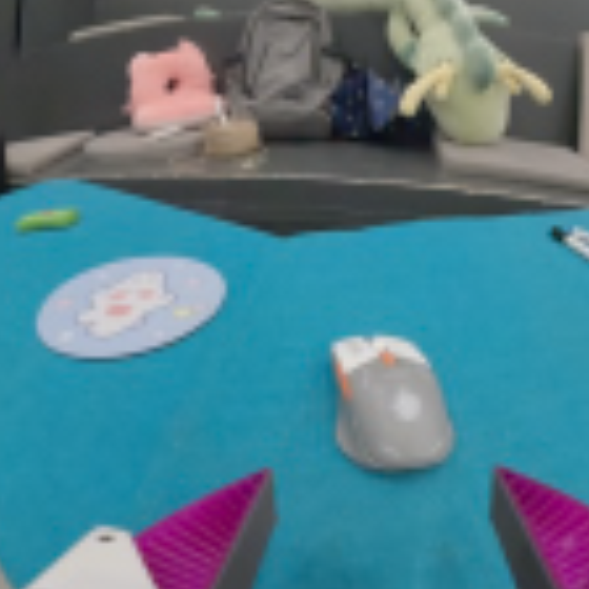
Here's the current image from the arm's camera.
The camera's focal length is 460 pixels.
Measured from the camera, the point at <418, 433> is 245 mm away.
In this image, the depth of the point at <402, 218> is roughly 884 mm.
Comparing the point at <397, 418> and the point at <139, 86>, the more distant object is the point at <139, 86>.
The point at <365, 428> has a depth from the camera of 255 mm.
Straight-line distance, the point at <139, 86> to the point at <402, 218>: 957 mm.
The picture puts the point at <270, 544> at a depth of 214 mm.
